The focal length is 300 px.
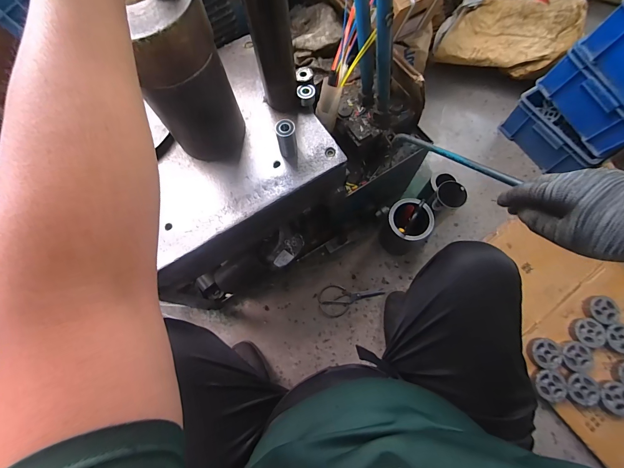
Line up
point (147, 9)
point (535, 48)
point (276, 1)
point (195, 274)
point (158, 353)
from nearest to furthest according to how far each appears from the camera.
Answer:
point (158, 353) < point (147, 9) < point (276, 1) < point (195, 274) < point (535, 48)

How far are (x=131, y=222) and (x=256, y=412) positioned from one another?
0.406m

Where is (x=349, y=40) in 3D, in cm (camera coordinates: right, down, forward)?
(7.3, -37.4, 58.7)

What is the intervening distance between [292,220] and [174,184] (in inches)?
15.59

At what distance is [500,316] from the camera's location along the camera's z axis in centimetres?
47.1

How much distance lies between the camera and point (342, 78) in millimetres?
625

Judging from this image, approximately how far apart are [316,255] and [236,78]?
540mm

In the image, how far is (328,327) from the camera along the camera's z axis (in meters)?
0.916

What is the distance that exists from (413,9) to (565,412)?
119.1cm

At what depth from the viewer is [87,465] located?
0.155 m

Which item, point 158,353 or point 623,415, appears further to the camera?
point 623,415

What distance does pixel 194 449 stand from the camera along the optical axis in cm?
39.6

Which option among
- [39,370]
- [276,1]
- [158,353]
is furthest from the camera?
[276,1]

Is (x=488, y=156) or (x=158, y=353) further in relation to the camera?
(x=488, y=156)

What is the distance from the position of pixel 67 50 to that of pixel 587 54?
1.108 m

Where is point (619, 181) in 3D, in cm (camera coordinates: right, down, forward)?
(29.3, -5.0, 28.8)

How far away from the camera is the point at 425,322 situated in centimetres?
48.4

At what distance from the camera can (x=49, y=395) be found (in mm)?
161

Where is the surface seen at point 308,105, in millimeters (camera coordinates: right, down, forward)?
(-7, -258, 609)

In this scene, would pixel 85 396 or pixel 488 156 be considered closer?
pixel 85 396

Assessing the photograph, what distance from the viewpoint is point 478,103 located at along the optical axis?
1.151 meters

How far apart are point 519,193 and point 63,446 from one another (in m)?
0.439

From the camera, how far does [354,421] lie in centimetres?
35.3
